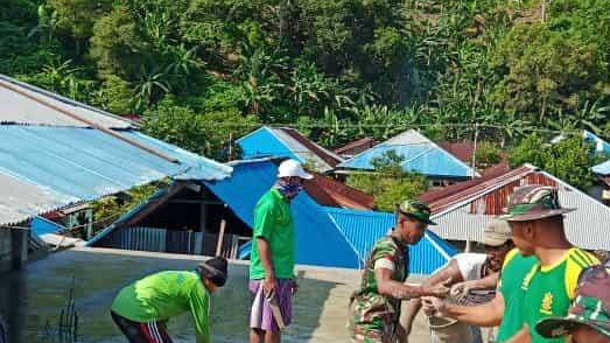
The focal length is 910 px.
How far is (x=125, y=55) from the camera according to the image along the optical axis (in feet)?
149

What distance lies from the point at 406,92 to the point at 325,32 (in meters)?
6.02

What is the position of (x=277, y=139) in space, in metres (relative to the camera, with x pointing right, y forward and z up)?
(-1.18, 37.47, 1.30)

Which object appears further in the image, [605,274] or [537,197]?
[537,197]

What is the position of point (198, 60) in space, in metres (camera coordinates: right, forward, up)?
(-5.85, 49.88, 6.09)

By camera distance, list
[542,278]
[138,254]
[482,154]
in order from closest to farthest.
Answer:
1. [542,278]
2. [138,254]
3. [482,154]

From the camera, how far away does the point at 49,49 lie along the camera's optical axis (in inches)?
1806

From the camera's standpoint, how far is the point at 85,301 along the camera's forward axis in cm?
1050

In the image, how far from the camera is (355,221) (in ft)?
61.0

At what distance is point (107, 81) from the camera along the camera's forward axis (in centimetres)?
4467

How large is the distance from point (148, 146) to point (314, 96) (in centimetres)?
3992

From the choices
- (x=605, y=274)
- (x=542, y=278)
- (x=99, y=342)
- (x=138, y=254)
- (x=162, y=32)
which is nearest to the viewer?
(x=605, y=274)

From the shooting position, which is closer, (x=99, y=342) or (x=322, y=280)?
(x=99, y=342)

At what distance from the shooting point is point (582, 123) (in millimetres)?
50443

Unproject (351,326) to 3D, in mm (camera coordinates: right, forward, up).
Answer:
(288, 5625, -963)

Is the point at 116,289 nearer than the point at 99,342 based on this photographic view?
No

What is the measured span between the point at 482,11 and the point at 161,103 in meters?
23.7

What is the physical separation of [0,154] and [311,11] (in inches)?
1799

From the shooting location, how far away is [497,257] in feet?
19.8

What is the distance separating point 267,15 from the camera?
5294 cm

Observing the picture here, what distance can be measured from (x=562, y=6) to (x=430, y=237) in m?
42.3

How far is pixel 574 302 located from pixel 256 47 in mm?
49907

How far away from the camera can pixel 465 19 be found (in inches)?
2240
